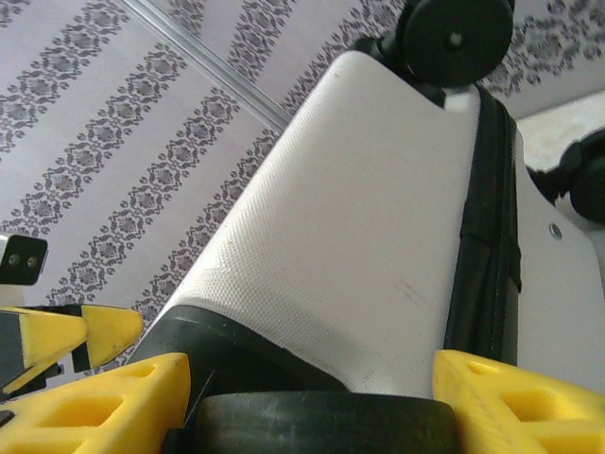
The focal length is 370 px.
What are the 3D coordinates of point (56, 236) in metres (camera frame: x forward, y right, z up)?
(0.687, -0.460, -0.011)

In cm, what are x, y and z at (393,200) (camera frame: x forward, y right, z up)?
(15.7, 3.9, 1.3)

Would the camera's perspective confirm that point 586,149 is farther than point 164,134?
No

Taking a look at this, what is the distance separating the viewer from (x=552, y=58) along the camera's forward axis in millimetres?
363

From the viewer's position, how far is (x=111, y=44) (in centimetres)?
71.6

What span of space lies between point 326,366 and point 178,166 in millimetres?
711

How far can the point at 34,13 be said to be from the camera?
0.678 meters

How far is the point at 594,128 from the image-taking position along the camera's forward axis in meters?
0.338

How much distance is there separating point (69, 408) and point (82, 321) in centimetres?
22.2

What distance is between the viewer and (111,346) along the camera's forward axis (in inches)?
13.07

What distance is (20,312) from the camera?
0.246 metres

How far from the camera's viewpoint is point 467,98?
229mm

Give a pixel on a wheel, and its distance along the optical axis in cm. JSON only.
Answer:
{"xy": [322, 425], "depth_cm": 5.9}

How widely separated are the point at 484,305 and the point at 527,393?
3.17 inches

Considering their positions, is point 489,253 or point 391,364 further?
point 489,253

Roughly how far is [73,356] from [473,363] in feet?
1.166

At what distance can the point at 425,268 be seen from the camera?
0.486 feet

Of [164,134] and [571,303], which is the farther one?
[164,134]
